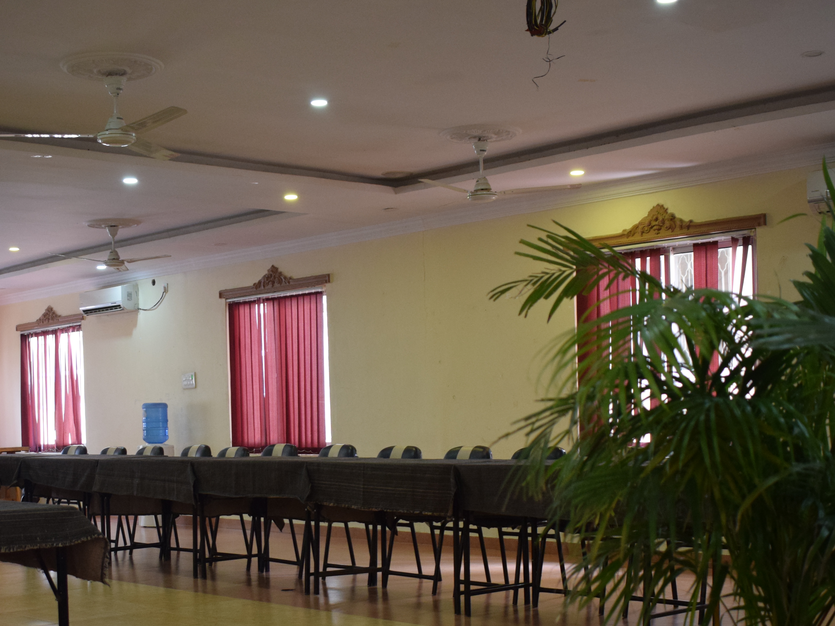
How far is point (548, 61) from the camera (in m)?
4.050
